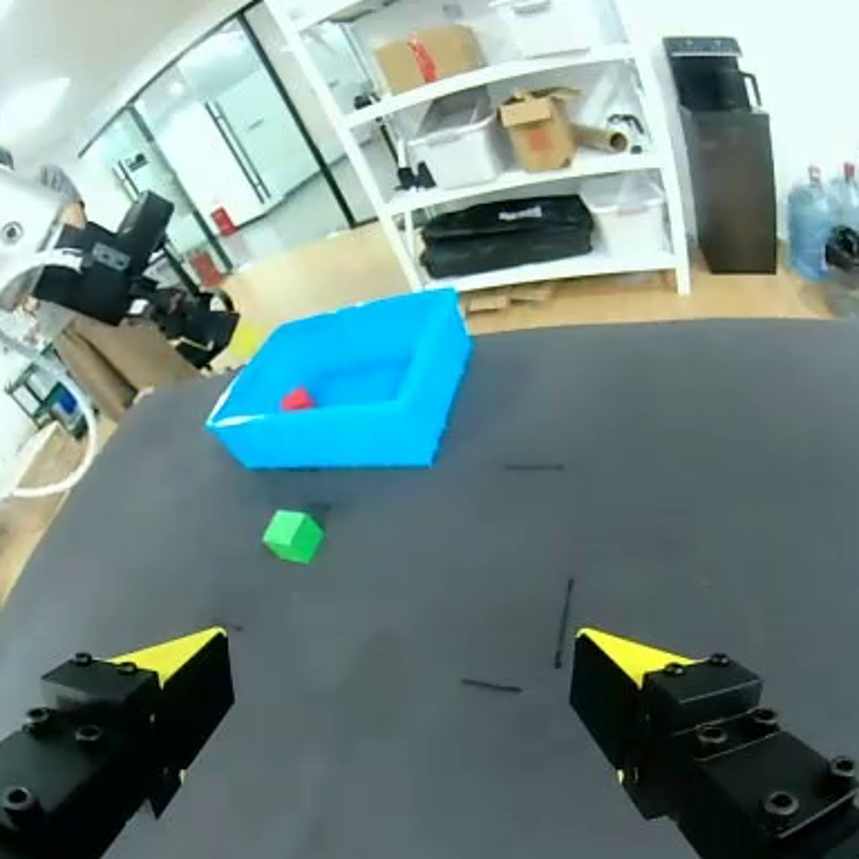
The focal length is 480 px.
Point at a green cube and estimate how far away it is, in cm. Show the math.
Pixel: (291, 535)
Edge pixels: (262, 536), (323, 536)
Size in pixels = 323 - 262 = 61 px
Actual size: about 4.9 cm
Distance = focal length * actual size / size in pixels = 480 * 4.9 / 61 = 38.6 cm
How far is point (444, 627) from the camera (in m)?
0.29
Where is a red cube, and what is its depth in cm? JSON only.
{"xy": [298, 397], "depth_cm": 47.1}
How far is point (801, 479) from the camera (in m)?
0.24
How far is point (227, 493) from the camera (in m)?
0.48
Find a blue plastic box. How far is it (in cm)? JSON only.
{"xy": [379, 412], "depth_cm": 34.2}
